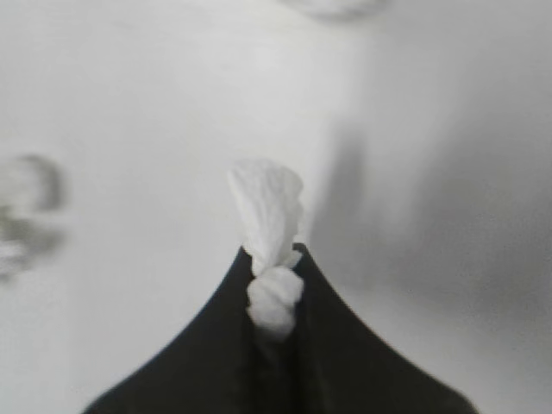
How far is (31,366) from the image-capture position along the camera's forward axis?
0.22 meters

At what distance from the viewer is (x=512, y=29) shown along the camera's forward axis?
0.416ft

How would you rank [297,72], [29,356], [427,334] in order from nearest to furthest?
[297,72]
[427,334]
[29,356]

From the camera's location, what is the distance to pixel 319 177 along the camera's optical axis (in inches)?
6.19

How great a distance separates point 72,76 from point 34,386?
0.17 metres

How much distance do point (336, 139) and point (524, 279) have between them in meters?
0.09

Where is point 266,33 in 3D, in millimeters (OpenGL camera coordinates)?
(-4, 52, -141)

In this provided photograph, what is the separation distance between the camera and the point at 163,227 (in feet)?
0.59

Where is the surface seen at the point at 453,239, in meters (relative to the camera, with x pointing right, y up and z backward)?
(0.064, -0.018, -0.156)

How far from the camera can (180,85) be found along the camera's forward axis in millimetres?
154

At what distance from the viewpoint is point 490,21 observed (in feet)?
0.42

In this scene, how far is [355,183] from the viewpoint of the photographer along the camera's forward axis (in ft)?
0.51

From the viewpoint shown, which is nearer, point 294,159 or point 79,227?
point 294,159

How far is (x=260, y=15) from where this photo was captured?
0.455 ft

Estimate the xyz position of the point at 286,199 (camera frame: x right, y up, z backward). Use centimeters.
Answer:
(0.2, -0.2, -11.0)

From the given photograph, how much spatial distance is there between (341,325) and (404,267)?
9.3 centimetres

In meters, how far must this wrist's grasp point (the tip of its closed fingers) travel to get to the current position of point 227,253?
0.06

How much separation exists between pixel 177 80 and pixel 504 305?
0.483 feet

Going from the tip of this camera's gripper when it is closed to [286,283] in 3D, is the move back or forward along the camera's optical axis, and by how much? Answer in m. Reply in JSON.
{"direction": "back", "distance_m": 0.029}

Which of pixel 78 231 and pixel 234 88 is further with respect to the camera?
pixel 78 231

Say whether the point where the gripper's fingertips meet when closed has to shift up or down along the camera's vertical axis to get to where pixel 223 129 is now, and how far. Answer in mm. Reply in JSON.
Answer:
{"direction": "up", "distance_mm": 48}

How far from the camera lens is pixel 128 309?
0.20 metres

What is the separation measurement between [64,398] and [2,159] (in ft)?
0.44

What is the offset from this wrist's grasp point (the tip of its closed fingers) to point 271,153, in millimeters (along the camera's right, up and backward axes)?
(-1, 39, -36)

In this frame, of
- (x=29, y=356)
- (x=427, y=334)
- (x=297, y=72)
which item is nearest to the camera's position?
(x=297, y=72)

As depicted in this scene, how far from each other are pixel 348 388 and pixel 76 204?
158mm

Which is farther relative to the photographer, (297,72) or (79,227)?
(79,227)
